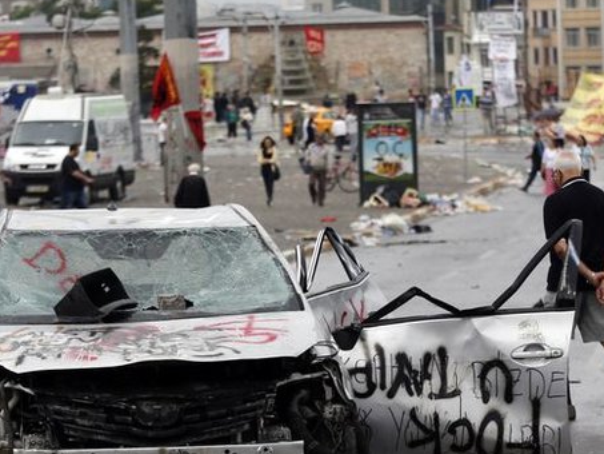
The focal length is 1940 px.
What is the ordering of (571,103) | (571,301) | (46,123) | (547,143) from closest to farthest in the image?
(571,301)
(547,143)
(46,123)
(571,103)

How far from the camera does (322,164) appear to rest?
39309 millimetres

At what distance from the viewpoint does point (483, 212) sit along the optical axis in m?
38.6

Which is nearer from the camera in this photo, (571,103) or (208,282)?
(208,282)

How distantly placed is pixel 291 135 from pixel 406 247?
1694 inches

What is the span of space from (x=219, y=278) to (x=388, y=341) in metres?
0.88

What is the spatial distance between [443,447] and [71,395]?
2.10m

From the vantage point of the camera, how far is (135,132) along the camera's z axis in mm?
54087

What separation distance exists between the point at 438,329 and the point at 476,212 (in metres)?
29.5

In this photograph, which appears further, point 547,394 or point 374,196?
point 374,196

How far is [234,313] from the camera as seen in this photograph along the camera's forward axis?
9.05 m

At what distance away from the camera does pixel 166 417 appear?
8.07m

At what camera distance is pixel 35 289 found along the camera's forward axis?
929 centimetres

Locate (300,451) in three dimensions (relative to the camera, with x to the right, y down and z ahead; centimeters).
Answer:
(-1, 92, 801)

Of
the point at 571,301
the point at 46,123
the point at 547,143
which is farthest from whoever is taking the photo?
the point at 46,123

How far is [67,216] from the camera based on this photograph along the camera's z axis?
404 inches

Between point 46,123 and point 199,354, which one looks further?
point 46,123

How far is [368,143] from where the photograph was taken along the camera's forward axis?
39.7m

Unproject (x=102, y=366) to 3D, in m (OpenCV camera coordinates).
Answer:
(-0.82, 0.57, 8.01)

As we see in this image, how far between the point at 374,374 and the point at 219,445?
5.19 feet

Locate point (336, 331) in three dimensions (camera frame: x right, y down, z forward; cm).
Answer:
(17, 51, 944)

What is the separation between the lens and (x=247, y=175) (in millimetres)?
53851

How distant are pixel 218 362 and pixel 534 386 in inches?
71.5
